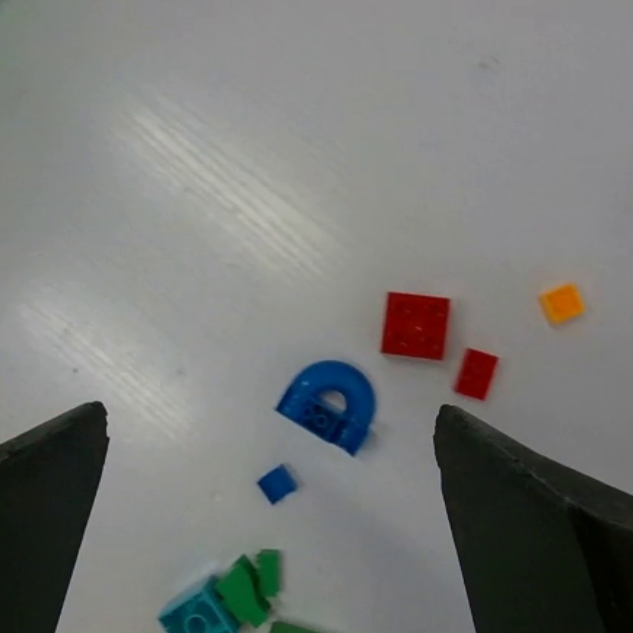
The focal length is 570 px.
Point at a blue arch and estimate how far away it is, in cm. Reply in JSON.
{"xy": [328, 404], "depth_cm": 30.4}
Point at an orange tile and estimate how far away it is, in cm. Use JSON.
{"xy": [562, 302], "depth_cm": 28.9}
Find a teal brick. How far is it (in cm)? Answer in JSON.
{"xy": [197, 620], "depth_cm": 30.6}
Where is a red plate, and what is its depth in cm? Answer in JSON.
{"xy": [416, 324], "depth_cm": 28.7}
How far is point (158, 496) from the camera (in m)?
0.325
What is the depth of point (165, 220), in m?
0.321
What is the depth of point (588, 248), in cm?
29.3
